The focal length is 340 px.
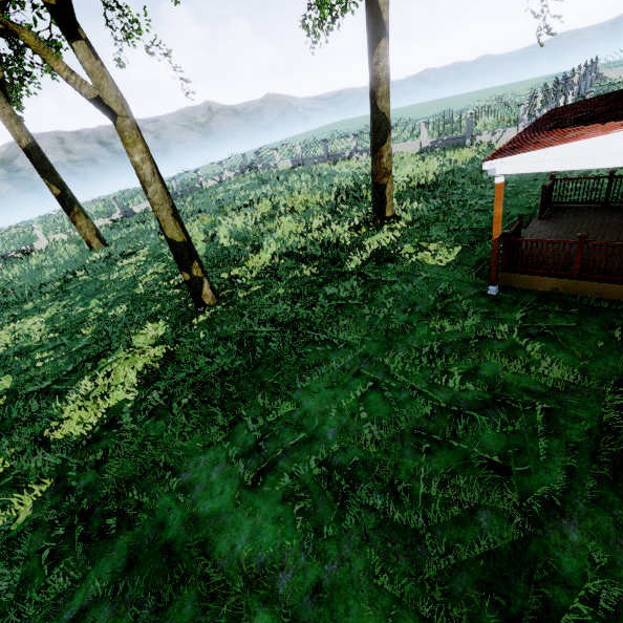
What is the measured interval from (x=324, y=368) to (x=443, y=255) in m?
6.08

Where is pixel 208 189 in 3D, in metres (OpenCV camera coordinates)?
(-10.55, -12.47, 34.41)

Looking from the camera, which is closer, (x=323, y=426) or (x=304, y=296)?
(x=323, y=426)

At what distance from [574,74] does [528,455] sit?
38918 mm

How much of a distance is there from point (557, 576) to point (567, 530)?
1.88 feet

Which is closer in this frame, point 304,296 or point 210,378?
point 210,378

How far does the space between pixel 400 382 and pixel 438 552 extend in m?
3.04

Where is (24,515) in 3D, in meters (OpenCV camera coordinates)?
(-5.14, 3.66, 5.95)

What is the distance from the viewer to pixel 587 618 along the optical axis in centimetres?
324

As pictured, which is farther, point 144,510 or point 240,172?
point 240,172

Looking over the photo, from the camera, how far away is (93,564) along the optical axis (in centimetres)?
492

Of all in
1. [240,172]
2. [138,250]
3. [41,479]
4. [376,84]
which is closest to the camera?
[41,479]

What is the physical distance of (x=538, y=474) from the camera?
15.2ft

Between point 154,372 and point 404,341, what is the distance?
248 inches

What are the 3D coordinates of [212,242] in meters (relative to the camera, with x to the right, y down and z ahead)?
(-5.32, -3.68, 18.05)

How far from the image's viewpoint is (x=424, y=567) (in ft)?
13.2

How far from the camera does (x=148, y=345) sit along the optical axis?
1021 cm

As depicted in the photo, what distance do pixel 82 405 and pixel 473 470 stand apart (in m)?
8.84

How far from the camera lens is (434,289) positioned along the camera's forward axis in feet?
30.2

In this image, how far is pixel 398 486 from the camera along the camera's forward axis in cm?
487

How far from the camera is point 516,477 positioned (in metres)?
4.64

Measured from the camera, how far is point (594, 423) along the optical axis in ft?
16.6

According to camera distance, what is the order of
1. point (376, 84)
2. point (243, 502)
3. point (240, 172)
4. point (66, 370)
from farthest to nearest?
1. point (240, 172)
2. point (376, 84)
3. point (66, 370)
4. point (243, 502)
